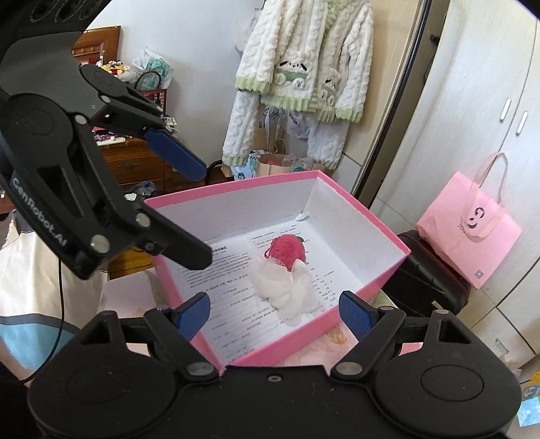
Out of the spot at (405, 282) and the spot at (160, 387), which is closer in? The spot at (160, 387).
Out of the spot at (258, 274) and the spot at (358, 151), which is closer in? The spot at (258, 274).
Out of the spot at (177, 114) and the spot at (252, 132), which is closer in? The spot at (252, 132).
